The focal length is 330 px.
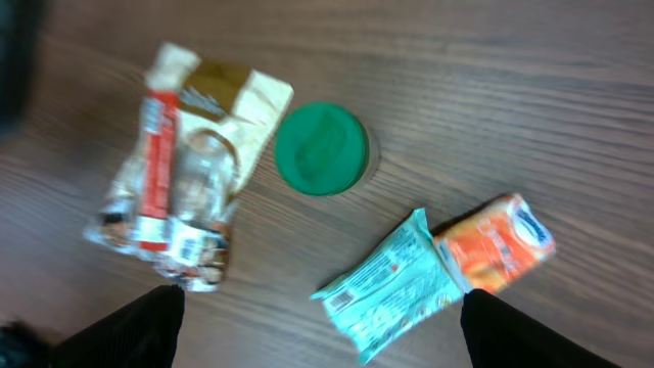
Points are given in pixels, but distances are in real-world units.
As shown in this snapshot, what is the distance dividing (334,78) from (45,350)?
49.0 cm

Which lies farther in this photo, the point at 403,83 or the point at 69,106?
the point at 69,106

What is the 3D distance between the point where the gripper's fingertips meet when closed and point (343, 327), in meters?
0.22

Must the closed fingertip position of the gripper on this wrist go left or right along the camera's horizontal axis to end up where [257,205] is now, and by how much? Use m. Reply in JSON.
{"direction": "left", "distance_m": 0.067}

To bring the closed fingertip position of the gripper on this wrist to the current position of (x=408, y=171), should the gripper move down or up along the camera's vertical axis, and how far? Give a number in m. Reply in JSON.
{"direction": "up", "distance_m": 0.045}

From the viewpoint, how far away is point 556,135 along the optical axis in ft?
0.86

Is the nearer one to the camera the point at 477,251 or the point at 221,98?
the point at 477,251

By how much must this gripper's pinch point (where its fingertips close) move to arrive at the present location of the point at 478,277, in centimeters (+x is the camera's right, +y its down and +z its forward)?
(11.2, 3.4, 14.3)

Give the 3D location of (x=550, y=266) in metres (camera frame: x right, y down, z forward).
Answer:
(0.183, 0.068, 0.265)

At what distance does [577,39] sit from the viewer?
25.5cm

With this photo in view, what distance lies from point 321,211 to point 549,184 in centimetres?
19.2

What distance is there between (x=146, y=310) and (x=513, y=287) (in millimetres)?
284

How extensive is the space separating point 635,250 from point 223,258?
348mm

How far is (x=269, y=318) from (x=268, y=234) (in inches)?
3.37

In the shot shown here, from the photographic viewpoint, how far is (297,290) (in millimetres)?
325

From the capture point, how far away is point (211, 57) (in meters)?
0.34

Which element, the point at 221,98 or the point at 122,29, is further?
the point at 122,29

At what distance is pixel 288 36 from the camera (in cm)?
31.9

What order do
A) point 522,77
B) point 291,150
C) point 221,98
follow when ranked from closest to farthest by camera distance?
point 291,150 < point 522,77 < point 221,98

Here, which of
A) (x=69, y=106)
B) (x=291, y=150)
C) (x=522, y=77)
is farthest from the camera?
(x=69, y=106)

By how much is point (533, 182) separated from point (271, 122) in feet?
0.76

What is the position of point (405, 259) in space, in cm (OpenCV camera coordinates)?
(6.7, 6.3, 27.2)

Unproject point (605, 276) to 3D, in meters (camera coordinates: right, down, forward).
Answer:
(0.219, 0.073, 0.255)

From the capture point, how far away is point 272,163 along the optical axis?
1.075ft

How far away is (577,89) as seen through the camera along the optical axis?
0.26 metres

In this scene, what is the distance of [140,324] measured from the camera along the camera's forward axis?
7.5cm

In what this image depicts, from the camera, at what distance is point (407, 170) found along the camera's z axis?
293 mm
